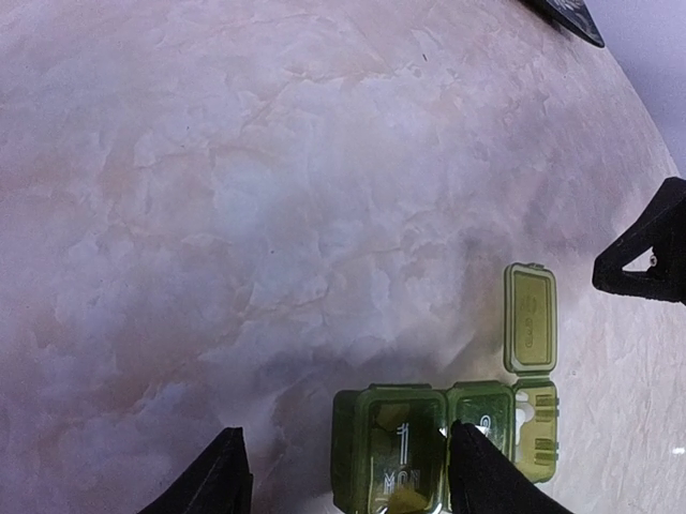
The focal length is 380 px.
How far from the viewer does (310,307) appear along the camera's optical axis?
11.7 cm

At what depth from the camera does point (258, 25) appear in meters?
0.14

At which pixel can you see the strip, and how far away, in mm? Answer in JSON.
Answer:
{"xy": [391, 451], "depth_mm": 90}

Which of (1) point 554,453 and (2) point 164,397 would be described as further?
(1) point 554,453

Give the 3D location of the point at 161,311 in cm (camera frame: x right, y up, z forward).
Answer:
(-5.2, -1.5, 9.9)

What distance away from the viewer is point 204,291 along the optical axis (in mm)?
105

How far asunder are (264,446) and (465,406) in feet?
0.20

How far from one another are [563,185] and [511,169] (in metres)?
0.05

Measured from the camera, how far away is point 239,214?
0.12 meters

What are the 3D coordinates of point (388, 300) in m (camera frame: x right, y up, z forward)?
(0.015, -0.015, 0.129)

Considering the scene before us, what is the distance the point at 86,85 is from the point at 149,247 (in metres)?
0.07

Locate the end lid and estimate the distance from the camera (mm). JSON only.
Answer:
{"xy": [532, 318], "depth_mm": 127}

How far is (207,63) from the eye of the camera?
0.12m

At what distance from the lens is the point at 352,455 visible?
0.09 m

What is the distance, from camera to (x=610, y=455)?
0.16m

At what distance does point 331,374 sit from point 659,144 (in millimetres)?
505

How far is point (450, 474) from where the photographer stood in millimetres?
91

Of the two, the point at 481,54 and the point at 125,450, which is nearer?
the point at 125,450

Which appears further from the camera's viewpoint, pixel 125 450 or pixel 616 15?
pixel 616 15
